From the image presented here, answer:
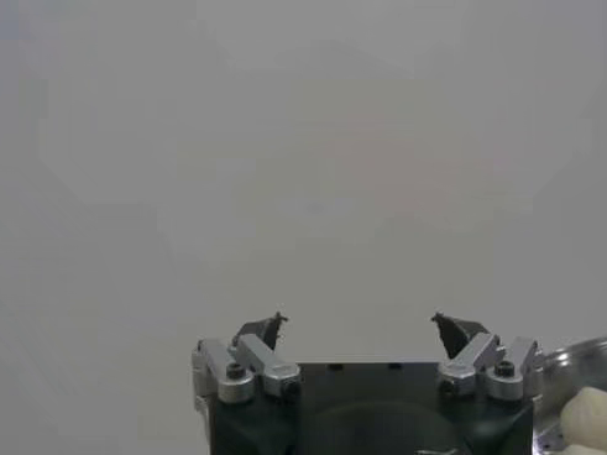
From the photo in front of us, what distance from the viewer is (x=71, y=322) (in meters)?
0.550

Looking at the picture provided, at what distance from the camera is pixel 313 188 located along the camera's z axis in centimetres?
50.6

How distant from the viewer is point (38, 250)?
54.5cm

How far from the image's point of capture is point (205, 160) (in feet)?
1.679

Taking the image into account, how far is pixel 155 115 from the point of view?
51.2 centimetres

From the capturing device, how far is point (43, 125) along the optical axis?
52.5 cm

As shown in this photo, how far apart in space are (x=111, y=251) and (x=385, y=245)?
34.6cm

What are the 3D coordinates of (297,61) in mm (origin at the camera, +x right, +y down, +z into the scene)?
(-7, -200, 492)

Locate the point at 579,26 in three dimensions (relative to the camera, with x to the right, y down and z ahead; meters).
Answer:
(0.339, -0.247, 0.470)

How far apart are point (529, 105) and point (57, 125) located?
0.584m

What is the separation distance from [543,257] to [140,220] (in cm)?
51.2

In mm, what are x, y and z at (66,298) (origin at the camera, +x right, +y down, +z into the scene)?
(-305, 92, 548)

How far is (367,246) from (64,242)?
1.263 ft

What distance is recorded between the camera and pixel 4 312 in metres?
0.555

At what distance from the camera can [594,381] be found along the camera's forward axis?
42.9cm

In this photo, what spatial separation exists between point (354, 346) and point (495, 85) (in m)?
0.370

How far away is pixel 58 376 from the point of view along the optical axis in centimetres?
55.6

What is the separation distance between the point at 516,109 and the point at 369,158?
0.192 meters

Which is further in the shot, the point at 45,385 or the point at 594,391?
the point at 45,385
